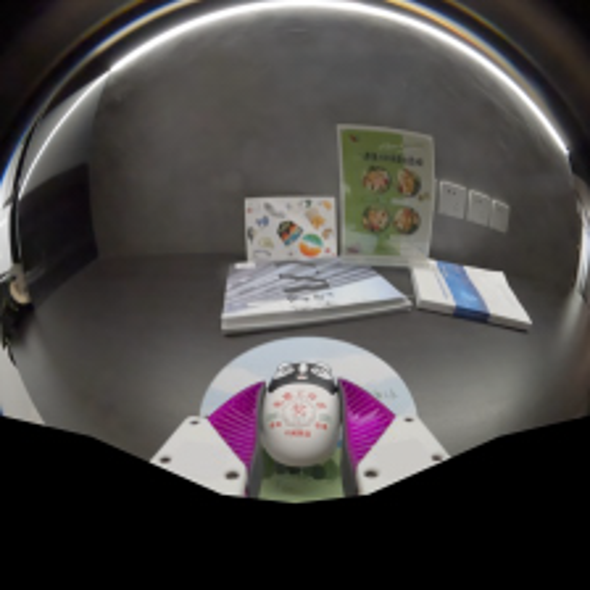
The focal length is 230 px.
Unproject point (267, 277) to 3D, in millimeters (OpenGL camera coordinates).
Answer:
(-54, 31, -437)

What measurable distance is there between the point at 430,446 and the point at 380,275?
1.475 ft

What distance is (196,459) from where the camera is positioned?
2.52 inches

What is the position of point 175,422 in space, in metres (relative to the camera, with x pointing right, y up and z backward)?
(-0.122, -0.131, -0.183)

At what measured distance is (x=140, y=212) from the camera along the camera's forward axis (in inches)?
22.02

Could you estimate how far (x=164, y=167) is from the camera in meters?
0.49

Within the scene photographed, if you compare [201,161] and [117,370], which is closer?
[117,370]

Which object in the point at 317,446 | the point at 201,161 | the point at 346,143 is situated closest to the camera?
the point at 317,446

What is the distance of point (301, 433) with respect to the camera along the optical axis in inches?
4.42

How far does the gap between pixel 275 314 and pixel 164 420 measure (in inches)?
8.05

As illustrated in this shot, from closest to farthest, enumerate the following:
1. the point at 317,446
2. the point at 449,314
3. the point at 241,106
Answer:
the point at 317,446 → the point at 449,314 → the point at 241,106

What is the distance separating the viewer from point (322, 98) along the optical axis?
38.9cm

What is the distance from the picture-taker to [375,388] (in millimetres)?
224

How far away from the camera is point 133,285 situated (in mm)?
451

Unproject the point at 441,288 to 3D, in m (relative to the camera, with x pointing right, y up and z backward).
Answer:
(0.283, 0.011, -0.384)

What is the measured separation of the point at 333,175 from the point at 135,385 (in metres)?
0.55

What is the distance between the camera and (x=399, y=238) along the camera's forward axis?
46.4cm

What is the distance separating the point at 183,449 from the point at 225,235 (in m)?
0.57

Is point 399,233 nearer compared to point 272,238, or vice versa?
point 399,233

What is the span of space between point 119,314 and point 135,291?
0.10 metres

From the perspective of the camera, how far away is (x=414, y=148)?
0.36 meters

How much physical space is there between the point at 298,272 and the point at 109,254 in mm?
737

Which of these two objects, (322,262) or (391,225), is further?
(322,262)
